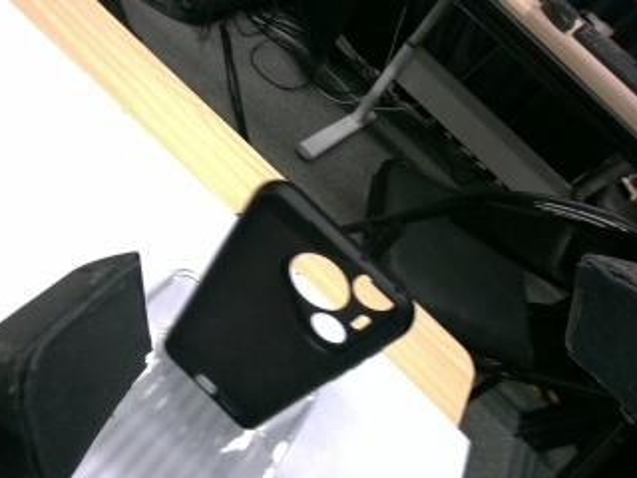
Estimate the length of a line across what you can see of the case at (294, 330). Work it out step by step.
Physical size ≈ 7.9 cm
Edge pixels: (215, 255), (341, 374)
Size in the image = √((341 − 215)² + (374 − 255)²) = 173 px
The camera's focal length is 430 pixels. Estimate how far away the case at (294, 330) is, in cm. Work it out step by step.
Distance = focal length × physical size / size in the image = 430 × 7.9 / 173 = 19.6 cm
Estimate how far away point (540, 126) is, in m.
1.631
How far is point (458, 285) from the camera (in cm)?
80.0
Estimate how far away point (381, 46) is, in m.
1.739
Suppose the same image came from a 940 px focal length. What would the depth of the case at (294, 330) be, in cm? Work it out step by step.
Distance = focal length × physical size / size in the image = 940 × 7.9 / 173 = 42.9 cm
